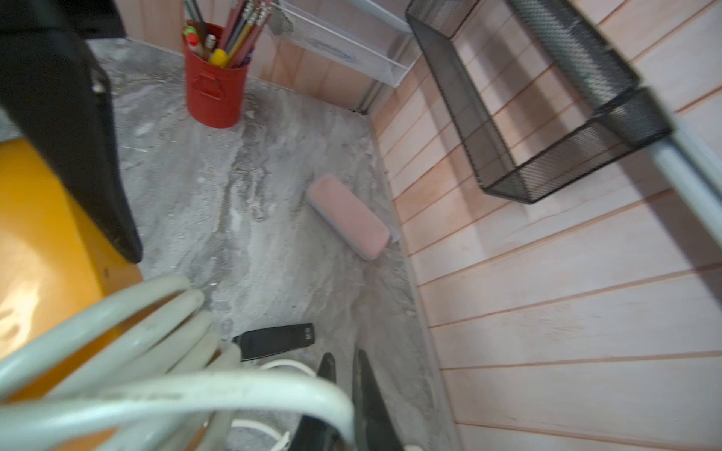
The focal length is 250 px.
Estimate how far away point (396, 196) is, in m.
0.594
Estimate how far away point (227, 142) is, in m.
0.451
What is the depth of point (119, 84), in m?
0.410
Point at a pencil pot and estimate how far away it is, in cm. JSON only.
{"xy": [214, 85], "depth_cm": 38.5}
